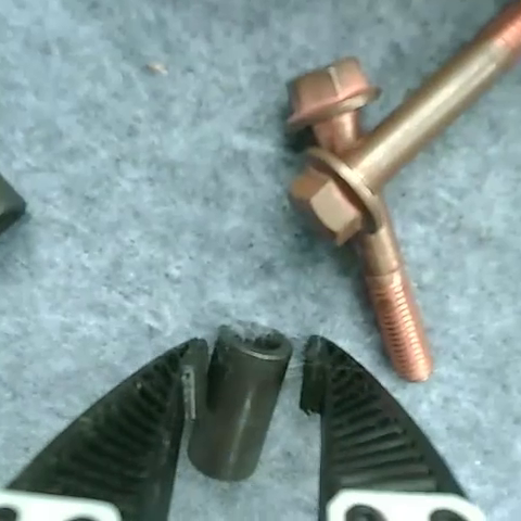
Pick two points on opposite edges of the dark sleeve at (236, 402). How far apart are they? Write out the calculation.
Real size ≈ 1.7 cm
Endpoints: (205, 393), (273, 413)
Apparent size = √((273 - 205)² + (413 - 393)²) = 71 px
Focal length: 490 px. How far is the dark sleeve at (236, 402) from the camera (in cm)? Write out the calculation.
Distance from the camera = focal length × real size / apparent size = 490 × 1.7 / 71 = 11.7 cm
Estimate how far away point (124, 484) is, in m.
0.079
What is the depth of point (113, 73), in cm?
10.8
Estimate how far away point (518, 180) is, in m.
0.110
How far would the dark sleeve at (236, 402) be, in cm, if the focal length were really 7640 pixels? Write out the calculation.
Distance from the camera = focal length × real size / apparent size = 7640 × 1.7 / 71 = 182.9 cm
